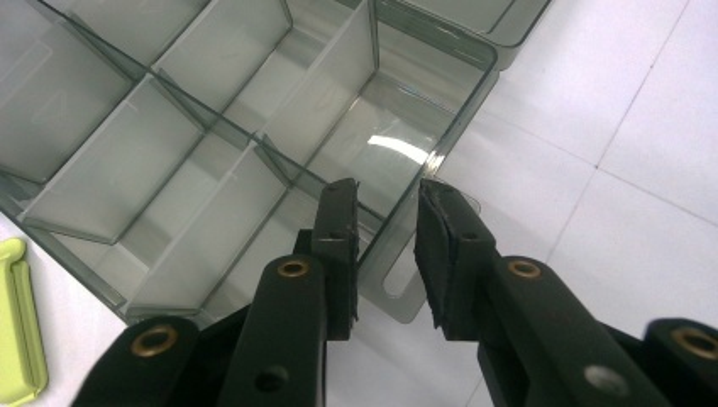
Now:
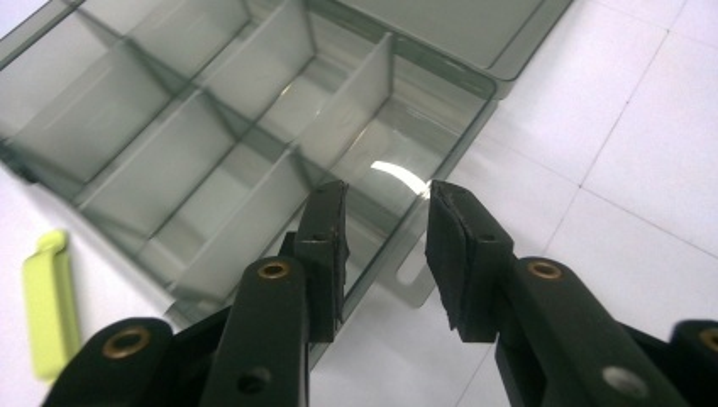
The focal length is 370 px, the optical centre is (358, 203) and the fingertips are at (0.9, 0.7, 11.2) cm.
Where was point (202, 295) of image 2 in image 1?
[170, 307]
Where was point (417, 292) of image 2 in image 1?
[404, 310]
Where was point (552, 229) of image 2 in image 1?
[565, 218]
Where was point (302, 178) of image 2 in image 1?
[277, 172]
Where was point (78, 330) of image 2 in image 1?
[42, 348]
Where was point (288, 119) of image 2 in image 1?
[262, 102]
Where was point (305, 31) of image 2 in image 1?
[277, 0]
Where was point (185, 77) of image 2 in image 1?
[139, 59]
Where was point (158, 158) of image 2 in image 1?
[110, 154]
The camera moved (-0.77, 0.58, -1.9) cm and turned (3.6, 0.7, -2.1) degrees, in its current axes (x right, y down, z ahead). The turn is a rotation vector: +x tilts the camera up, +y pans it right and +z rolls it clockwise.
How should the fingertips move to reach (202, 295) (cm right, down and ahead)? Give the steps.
Match in image 1: (170, 307)
Lens distortion: small
Corrected for the turn = (170, 307) rotated by (-3.6, -0.7, 2.1) degrees = (156, 326)
Disparity in x = 156 - 202 = -46 px
Pixels from centre = 156 - 358 = -202 px
Depth = (focal length · move right - pixels from centre · move ahead) / disparity = (370 · (-0.77) - (-202) · (-1.9)) / (-46) = (-284.9 - 383.8) / (-46) = -668.7 / (-46) = 14.5 cm
Right of the camera = (x - centre x) · depth / focal length = (202 - 358) · 14.5 / 370 = -6.1 cm
Down from the camera = (y - centre y) · depth / focal length = (295 - 203) · 14.5 / 370 = 3.6 cm
Offset = (right, down, depth) - fingertips = (-6.1, 3.6, 14.5) - (0.9, 0.7, 11.2) = (-7.0, 2.9, 3.3) cm
Would closing now pinch that exact spot? no
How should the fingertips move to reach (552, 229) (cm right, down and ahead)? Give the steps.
Match in image 1: (565, 218)
Lens distortion: small
Corrected for the turn = (565, 218) rotated by (-3.6, -0.7, 2.1) degrees = (559, 249)
Disparity in y = 249 - 229 = 20 px
Pixels from centre = 249 - 203 = 46 px
Depth = (focal length · move down - pixels from centre · move ahead) / disparity = (370 · 0.58 - 46 · (-1.9)) / 20 = (214.6 - (-87.4)) / 20 = 302 / 20 = 15.1 cm
Right of the camera = (x - centre x) · depth / focal length = (552 - 358) · 15.1 / 370 = 7.9 cm
Down from the camera = (y - centre y) · depth / focal length = (229 - 203) · 15.1 / 370 = 1.1 cm
Offset = (right, down, depth) - fingertips = (7.9, 1.1, 15.1) - (0.9, 0.7, 11.2) = (7.0, 0.4, 3.9) cm
Would closing now pinch that exact spot? no
